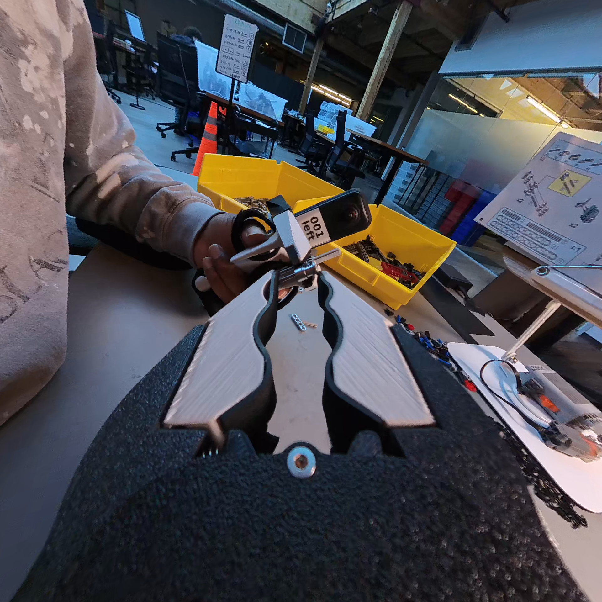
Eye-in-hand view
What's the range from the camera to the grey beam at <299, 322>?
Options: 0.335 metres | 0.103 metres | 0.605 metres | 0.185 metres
0.335 metres

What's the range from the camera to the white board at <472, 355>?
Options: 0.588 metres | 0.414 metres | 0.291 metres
0.414 metres

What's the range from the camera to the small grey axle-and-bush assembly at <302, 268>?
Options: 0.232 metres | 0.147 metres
0.147 metres

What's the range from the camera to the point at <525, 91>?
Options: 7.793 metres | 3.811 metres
3.811 metres

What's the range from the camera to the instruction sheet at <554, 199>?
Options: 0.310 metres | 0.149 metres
0.310 metres

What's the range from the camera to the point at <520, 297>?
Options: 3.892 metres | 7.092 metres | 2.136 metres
2.136 metres

